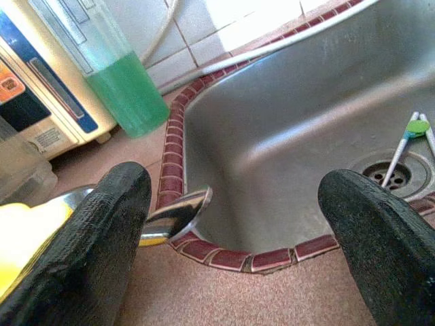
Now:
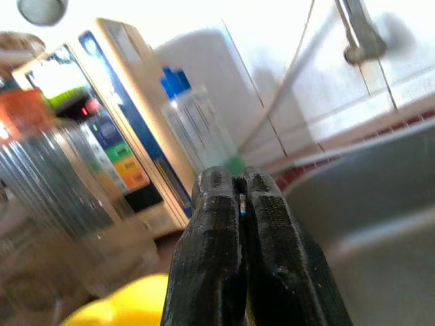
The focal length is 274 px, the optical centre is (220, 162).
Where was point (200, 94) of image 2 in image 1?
out of view
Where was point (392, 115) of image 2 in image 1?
[298, 18]
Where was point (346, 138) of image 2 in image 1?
[255, 43]
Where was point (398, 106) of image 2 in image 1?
[304, 10]
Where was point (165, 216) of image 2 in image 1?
[57, 132]
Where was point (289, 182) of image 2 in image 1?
[198, 90]
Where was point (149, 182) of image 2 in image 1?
[27, 91]
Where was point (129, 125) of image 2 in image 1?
out of view
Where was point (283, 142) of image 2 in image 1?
[192, 50]
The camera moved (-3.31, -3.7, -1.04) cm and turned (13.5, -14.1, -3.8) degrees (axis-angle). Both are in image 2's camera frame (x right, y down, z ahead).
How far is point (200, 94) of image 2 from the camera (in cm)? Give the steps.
In image 1: out of view, so can't triangulate
Depth by eye ≈ 31.2 cm
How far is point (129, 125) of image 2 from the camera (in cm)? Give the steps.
In image 1: out of view, so can't triangulate
Depth by eye ≈ 32.2 cm
